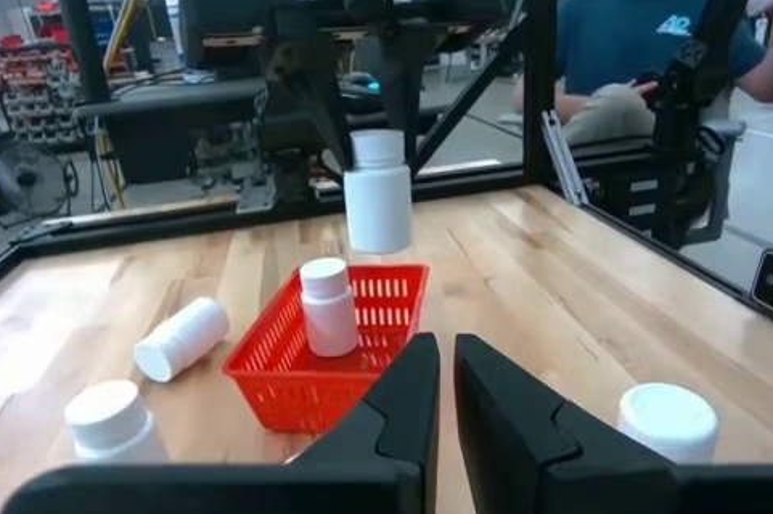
gripper aperture needed for the bottle at 327,297? (Unit: centimetres) Round it.
Answer: ~4 cm.
dist the bottle at 327,297 to the white cap at 667,418? (Unit: centimetres) Round it.
Answer: ~24 cm.
What does the bottle at 327,297 measure lengthwise? (Unit: centimetres) Round it.
Answer: ~8 cm.
